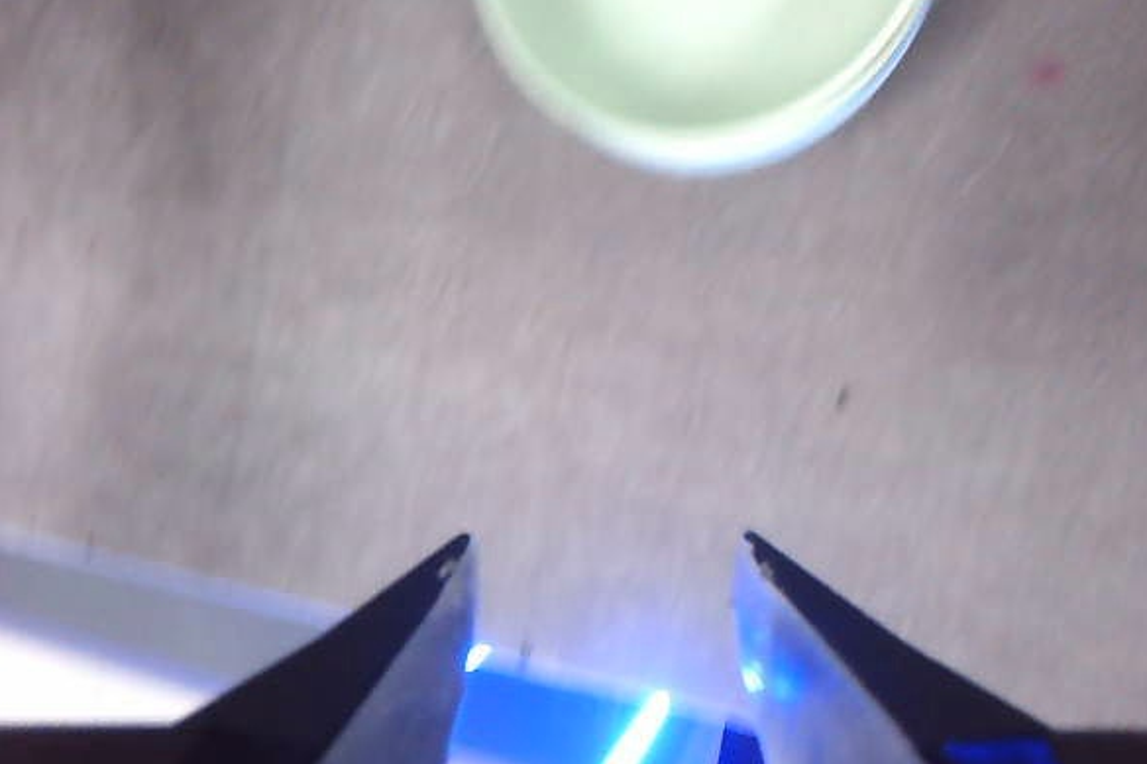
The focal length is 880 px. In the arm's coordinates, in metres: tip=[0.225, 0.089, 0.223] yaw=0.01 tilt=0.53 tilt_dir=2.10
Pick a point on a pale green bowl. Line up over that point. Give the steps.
Pale green bowl: at (696, 44)
Going straight down, the gripper lands at: (767, 515)
Error right in the image: about -0.025 m
Error up in the image: about 0.176 m
Image right, in the arm's axes = (cos(yaw), sin(yaw)) = (cos(0.01), sin(0.01)) = (1.000, 0.010)
Image up, in the arm's axes = (-sin(yaw), cos(yaw)) = (-0.010, 1.000)
Move = error right * image right + error up * image up = -0.025 * (1.000, 0.010) + 0.176 * (-0.010, 1.000) = (-0.027, 0.176) m
New position = tip + move = (0.225, 0.089) + (-0.027, 0.176) = (0.198, 0.265) m
Length of the move = sqrt((-0.027)^2 + 0.176^2) = 0.178 m
Lined up to begin with (within 0.02 m)? 0.178 >= 0.02, so no
